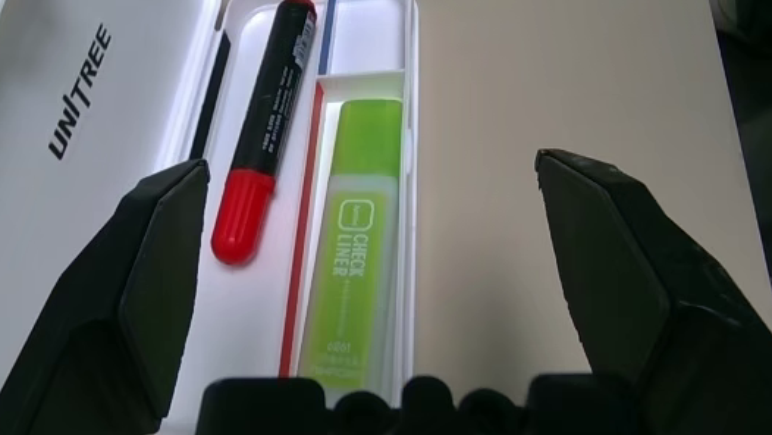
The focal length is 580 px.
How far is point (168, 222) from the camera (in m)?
0.099
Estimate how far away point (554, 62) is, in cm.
23.0
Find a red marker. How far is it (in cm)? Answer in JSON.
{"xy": [264, 131], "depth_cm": 21.8}
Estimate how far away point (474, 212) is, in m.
0.201
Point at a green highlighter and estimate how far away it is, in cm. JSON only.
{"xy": [357, 254], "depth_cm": 18.5}
